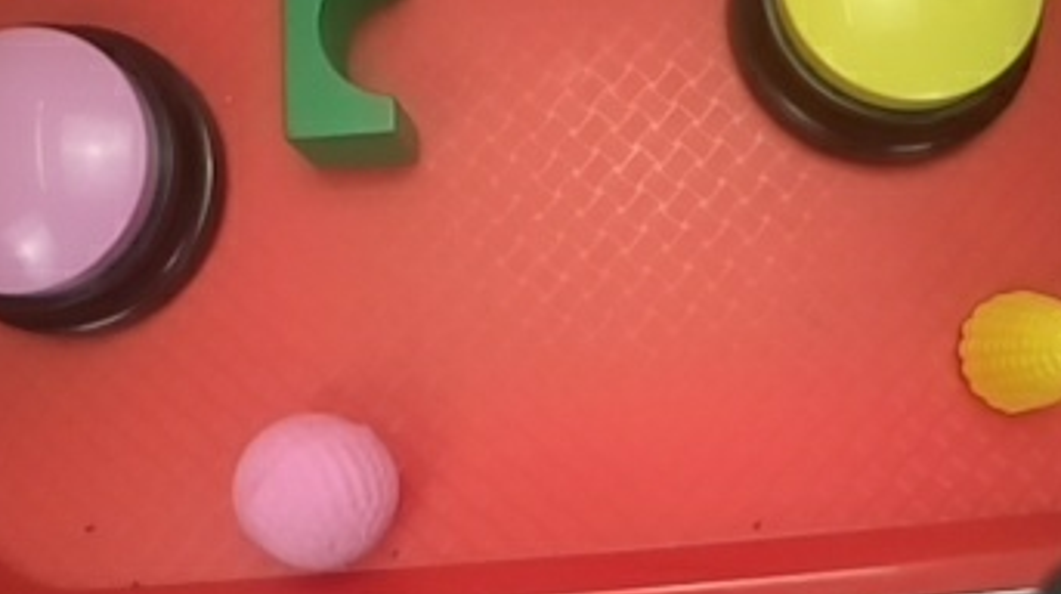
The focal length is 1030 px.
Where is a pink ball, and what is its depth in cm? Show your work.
Position in the image: (317, 487)
Endpoints: (233, 491), (400, 491)
Apparent size = 400 - 233 = 167 px
True size ~ 3.9 cm
Distance = focal length * true size / apparent size = 1030 * 3.9 / 167 = 24.1 cm
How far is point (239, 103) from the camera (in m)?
0.280
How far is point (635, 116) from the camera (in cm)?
28.1
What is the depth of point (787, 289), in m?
0.280
